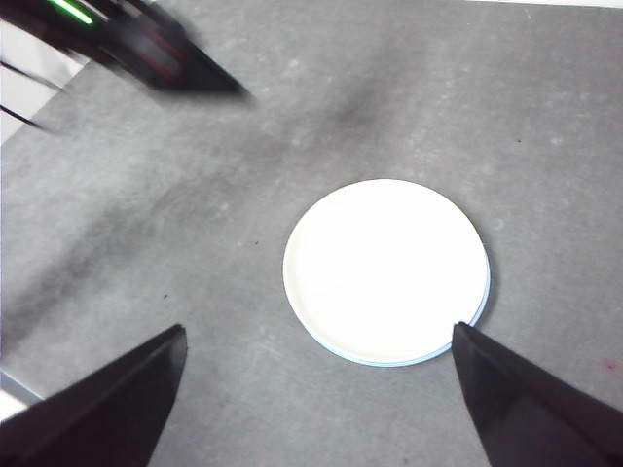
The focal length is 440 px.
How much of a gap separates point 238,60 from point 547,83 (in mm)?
479

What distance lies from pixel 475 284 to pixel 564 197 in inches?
5.97

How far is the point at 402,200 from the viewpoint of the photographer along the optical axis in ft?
1.663

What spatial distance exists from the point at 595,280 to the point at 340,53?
495mm

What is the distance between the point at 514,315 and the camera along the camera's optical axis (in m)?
0.420

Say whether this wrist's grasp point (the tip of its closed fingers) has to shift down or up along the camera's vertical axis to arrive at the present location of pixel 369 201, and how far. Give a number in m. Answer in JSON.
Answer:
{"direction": "up", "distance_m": 0.065}

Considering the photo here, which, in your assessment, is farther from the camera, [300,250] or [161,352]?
[300,250]

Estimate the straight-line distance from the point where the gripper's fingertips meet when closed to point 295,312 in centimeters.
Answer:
35.0

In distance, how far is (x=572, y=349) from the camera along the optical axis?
39.2 cm

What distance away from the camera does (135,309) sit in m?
0.510

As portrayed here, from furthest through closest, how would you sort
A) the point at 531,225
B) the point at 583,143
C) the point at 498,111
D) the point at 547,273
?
the point at 498,111 > the point at 583,143 > the point at 531,225 > the point at 547,273

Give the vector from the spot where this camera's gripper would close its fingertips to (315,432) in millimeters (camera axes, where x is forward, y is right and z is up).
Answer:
(275, -4, -152)

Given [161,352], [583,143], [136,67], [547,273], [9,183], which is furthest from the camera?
[9,183]

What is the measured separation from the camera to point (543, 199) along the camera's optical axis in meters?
0.483

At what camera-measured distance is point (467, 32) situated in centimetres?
66.8

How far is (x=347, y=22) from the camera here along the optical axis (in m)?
0.748

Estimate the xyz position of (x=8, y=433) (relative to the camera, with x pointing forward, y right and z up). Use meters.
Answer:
(0.072, -0.051, -0.033)

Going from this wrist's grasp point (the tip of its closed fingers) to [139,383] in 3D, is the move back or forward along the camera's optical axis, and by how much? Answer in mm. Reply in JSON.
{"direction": "back", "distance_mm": 28}

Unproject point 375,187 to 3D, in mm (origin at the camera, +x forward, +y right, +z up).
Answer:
(518, 66, 53)

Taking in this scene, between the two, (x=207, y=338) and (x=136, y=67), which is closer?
(x=136, y=67)

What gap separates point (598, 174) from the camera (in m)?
0.485

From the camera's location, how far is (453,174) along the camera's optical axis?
20.78 inches

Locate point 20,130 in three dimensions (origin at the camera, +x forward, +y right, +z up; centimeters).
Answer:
(76.9, -52.1, 17.7)

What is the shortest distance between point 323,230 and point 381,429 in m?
0.219

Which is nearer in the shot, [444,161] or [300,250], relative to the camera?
[300,250]

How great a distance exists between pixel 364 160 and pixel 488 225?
0.577ft

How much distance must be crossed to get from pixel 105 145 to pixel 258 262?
367mm
